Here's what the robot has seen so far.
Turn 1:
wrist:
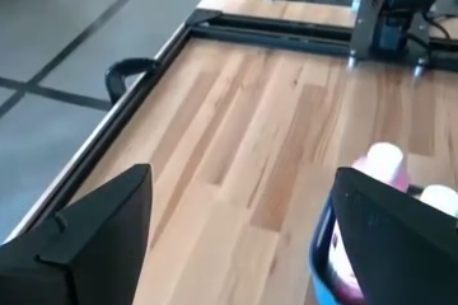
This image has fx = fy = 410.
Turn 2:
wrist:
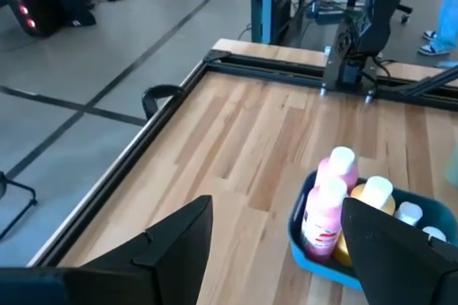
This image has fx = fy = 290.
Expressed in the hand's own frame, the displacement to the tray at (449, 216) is 0.251 metres right, 0.140 metres down and 0.241 metres forward.
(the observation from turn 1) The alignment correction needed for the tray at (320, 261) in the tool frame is 0.098 metres right and 0.209 metres down.
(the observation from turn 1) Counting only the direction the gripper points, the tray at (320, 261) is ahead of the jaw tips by 0.231 metres.
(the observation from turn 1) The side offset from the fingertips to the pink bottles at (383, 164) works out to 0.135 metres right.
